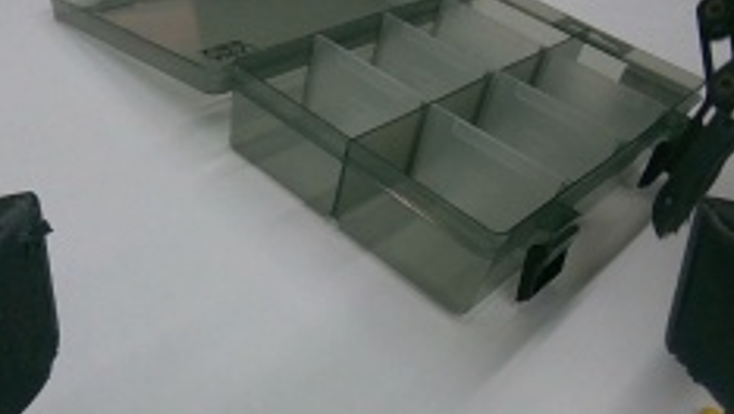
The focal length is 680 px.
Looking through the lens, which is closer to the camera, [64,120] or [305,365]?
[305,365]

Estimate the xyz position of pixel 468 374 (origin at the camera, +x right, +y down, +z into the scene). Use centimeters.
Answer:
(3.4, 5.6, 22.9)

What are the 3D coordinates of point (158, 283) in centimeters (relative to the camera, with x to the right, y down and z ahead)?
(-7.2, 2.7, 22.9)

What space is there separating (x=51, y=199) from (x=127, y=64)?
11.1 cm

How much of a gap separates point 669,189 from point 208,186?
169 mm

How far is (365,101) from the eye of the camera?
0.301m

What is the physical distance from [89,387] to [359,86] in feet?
0.557

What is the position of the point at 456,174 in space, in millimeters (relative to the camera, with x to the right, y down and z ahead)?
(35, -13, 281)

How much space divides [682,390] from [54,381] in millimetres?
210

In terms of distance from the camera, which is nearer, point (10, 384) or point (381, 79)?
point (10, 384)

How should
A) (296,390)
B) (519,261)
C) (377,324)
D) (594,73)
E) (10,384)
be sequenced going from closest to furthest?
1. (10,384)
2. (296,390)
3. (377,324)
4. (519,261)
5. (594,73)

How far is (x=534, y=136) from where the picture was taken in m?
0.308

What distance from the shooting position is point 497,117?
31.5cm

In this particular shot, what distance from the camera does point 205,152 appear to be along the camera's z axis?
0.294 meters

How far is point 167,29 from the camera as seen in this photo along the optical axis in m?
0.362

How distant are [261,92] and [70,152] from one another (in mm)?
84

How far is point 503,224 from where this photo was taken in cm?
27.4

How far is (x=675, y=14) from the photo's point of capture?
574mm

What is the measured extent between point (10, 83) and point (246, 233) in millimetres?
141

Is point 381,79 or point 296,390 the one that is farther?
point 381,79

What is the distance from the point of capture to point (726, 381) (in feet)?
0.277

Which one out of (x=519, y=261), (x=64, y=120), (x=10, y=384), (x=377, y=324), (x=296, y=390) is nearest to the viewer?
(x=10, y=384)

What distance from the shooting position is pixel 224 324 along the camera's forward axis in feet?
0.727
